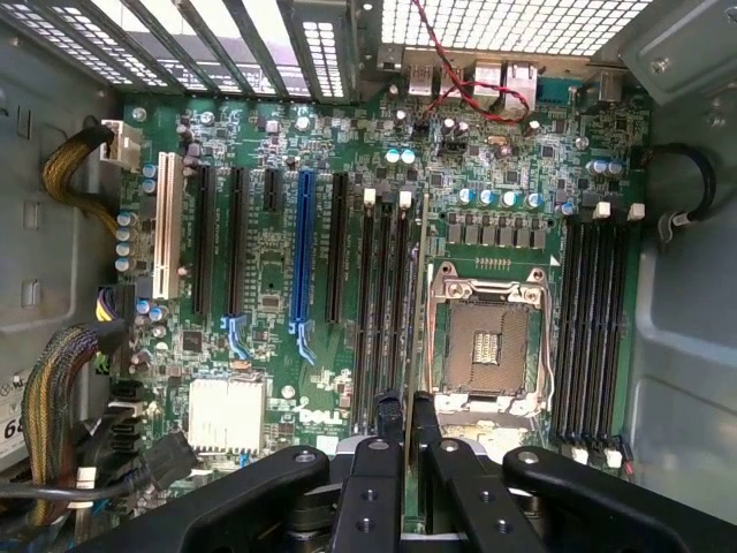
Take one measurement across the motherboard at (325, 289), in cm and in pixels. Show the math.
Physical span ≈ 31.2 cm
Endpoints: (134, 299), (636, 274)
Apparent span = √((636 − 134)² + (299 − 274)²) = 503 px
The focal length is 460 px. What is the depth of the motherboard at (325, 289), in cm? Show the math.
Distance = focal length × physical span / apparent span = 460 × 31.2 / 503 = 28.5 cm
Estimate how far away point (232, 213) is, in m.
0.267
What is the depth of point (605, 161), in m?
0.271
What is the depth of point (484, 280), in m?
0.277
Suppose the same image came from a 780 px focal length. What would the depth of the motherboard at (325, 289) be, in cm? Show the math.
Distance = focal length × physical span / apparent span = 780 × 31.2 / 503 = 48.4 cm
